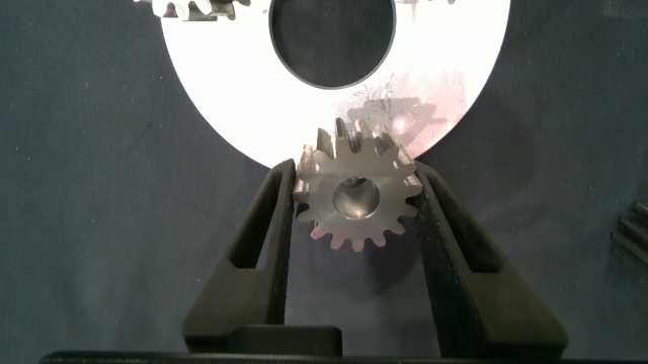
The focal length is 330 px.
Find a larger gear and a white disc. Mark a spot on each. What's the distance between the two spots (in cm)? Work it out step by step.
Larger gear: pixel (366, 206), depth: about 11.3 cm
White disc: pixel (264, 109), depth: about 15.3 cm
Offset across the image: about 6.0 cm
Depth offset = 15.3 - 11.3 = 4.0 cm
Straight-line distance = sqrt(offset across the image^2 + depth offset^2) = sqrt(6.0^2 + 4.0^2) = 7.2 cm
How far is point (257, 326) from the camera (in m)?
0.061
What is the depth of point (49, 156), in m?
0.171
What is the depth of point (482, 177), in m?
0.173
